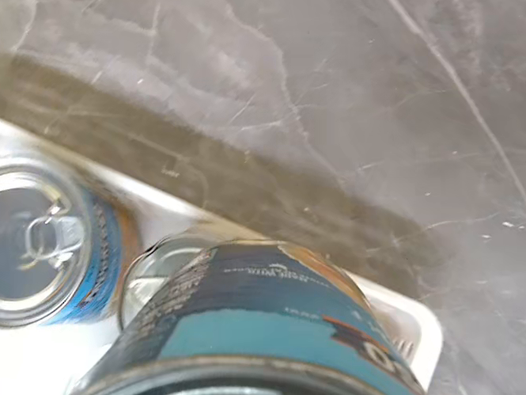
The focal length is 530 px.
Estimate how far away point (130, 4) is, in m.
0.41
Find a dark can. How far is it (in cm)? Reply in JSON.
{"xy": [35, 234], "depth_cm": 28.1}
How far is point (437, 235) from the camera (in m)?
0.38
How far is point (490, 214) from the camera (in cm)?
37.9
